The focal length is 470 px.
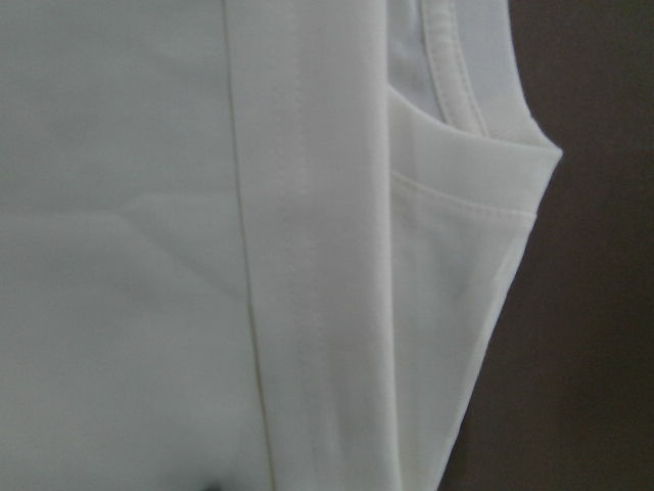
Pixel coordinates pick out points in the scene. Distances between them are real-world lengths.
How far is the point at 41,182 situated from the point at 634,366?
0.668 feet

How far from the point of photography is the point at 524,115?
0.507ft

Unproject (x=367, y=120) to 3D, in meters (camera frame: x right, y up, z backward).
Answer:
(0.012, 0.038, -0.145)

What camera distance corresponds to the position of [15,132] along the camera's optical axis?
0.425 feet

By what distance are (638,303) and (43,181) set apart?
0.647ft

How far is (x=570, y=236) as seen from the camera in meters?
0.16

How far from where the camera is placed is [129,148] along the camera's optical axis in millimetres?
136

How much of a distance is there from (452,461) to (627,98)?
0.450 feet

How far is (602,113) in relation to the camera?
0.16 metres

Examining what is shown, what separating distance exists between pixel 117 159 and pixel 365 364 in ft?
0.32

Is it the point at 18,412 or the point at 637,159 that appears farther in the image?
the point at 637,159

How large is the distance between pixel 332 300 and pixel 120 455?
7.9cm

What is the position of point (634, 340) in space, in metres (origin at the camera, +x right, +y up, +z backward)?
(0.109, -0.034, -0.169)

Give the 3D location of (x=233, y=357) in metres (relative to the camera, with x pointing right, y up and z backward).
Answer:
(-0.029, -0.035, -0.146)

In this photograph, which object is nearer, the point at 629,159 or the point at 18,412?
the point at 18,412

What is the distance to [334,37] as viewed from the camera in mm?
142

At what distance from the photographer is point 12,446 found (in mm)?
135

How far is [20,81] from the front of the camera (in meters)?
0.13

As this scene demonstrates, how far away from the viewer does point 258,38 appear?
139mm

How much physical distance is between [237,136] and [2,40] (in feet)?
0.22

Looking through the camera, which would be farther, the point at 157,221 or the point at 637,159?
the point at 637,159
